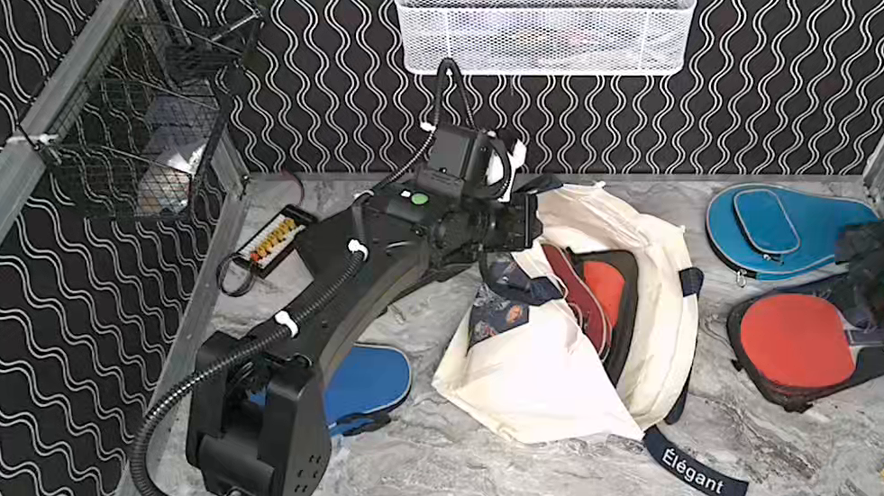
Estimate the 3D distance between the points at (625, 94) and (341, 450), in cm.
72.0
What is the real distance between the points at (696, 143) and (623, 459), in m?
0.60
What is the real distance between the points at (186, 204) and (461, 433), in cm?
45.7
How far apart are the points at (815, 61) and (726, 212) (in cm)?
27.8
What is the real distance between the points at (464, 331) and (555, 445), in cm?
20.0
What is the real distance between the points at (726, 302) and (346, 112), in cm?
71.3
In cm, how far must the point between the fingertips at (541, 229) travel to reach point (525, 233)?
11.2
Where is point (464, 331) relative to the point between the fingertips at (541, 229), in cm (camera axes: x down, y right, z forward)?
14.2, -10.6, 7.5
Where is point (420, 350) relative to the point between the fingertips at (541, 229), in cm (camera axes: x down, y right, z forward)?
17.7, -17.7, 13.2
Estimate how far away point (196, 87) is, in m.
0.95
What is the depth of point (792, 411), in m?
0.94
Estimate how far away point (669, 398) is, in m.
0.84
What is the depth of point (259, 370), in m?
0.51
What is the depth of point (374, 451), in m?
0.91
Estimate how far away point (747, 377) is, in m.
0.98
